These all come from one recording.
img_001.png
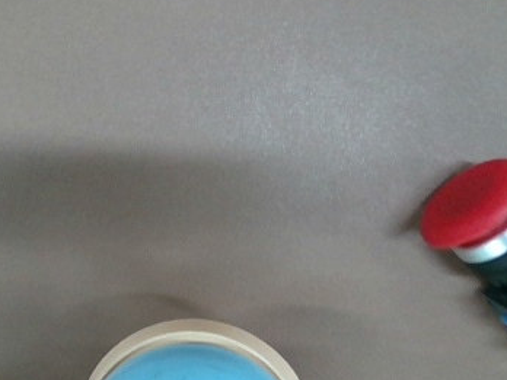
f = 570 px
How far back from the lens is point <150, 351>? ~140 mm
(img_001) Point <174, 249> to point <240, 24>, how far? ~79 mm
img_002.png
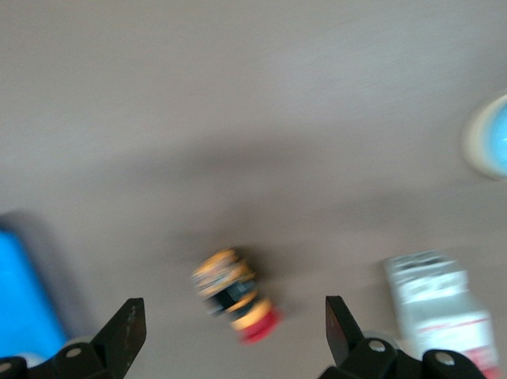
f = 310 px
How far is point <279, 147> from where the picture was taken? ~245 mm
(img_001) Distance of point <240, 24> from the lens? ~191 mm
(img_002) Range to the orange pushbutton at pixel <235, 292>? ~249 mm
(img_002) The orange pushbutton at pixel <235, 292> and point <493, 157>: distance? ~213 mm
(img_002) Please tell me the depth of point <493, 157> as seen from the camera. ~207 mm
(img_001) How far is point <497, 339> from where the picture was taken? ~206 mm
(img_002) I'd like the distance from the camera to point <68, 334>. ~323 mm
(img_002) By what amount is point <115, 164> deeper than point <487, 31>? ~64 mm
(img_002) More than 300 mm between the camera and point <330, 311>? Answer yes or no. no
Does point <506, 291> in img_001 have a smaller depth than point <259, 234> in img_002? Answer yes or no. yes
